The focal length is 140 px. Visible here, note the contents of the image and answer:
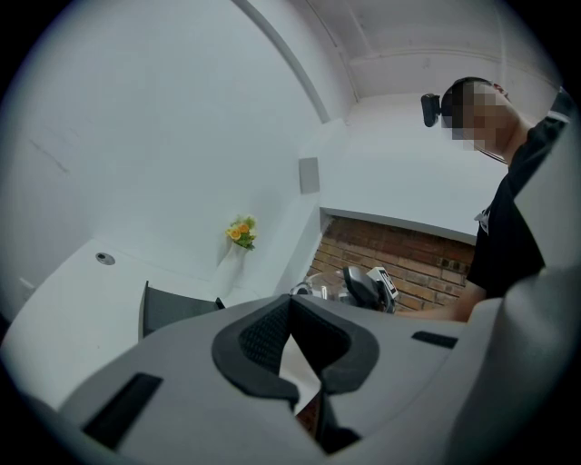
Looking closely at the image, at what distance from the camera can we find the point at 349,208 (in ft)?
2.349

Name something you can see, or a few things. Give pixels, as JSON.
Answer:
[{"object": "cup", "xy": [313, 290]}]

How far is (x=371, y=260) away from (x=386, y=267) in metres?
0.086

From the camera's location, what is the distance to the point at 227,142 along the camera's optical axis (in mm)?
502

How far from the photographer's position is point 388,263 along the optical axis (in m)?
0.621

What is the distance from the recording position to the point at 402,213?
1.795ft

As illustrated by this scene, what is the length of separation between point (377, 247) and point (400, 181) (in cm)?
39.0

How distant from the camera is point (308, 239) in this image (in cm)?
82.2

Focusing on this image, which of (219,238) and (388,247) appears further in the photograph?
(388,247)

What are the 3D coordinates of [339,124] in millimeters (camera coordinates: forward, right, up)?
(832, 351, 787)

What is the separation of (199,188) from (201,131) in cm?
23.4

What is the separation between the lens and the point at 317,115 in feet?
2.826

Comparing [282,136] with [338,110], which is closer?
[282,136]

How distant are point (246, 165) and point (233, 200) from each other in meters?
0.176

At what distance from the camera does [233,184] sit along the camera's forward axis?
575 millimetres

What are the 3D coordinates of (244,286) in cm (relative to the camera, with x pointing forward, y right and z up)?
(71.8, -26.1, -30.8)

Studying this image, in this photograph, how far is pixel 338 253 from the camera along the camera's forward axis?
799 mm

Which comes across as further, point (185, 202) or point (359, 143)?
point (359, 143)
